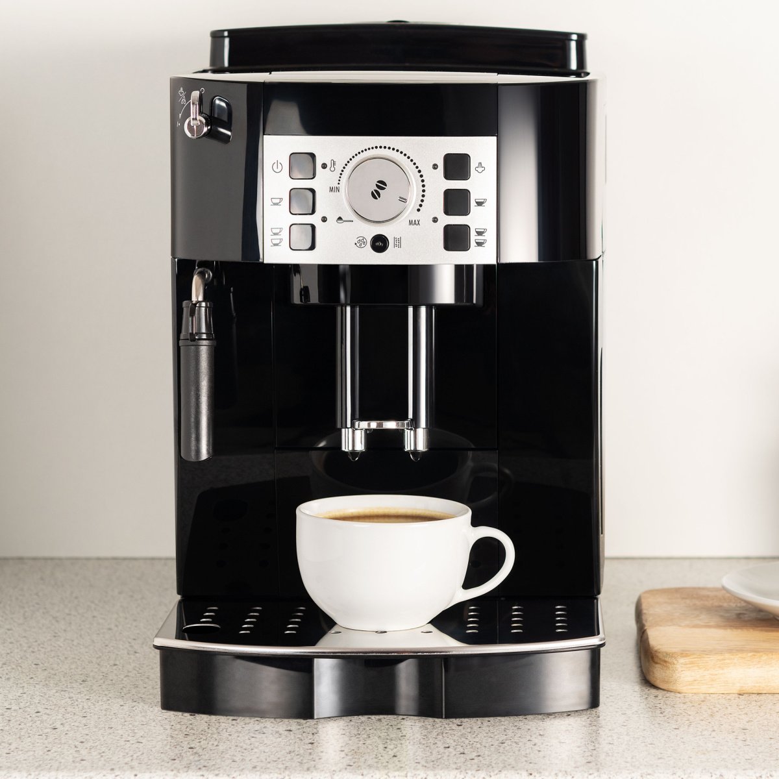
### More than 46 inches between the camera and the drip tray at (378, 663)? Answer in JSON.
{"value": false}

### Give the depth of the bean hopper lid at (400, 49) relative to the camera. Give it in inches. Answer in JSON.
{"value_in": 34.2}

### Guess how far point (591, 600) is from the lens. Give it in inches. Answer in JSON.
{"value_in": 33.8}

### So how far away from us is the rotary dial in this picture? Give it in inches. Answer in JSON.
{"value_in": 30.6}

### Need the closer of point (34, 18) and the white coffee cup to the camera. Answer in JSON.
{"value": "white coffee cup"}

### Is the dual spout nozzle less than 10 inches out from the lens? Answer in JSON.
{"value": false}

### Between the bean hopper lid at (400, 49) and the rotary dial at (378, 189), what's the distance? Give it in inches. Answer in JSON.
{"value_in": 5.2}

